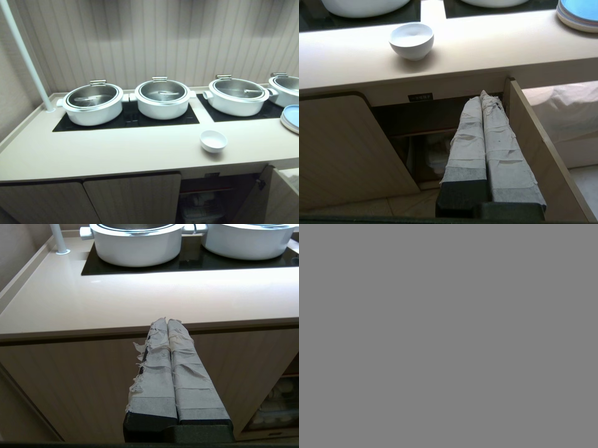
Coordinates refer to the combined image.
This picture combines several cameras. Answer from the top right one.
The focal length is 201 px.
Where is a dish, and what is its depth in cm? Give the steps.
Location: (412, 39)
Edge pixels: (389, 41), (433, 41)
Apparent size = 433 − 389 = 44 px
True size ≈ 11.1 cm
Depth = focal length × true size / apparent size = 201 × 11.1 / 44 = 50.7 cm
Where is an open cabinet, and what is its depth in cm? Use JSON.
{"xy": [420, 130], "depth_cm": 91.7}
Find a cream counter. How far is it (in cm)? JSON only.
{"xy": [343, 62], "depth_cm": 53.6}
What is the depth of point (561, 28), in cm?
62.7
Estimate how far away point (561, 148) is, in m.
1.018
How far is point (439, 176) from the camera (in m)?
1.192
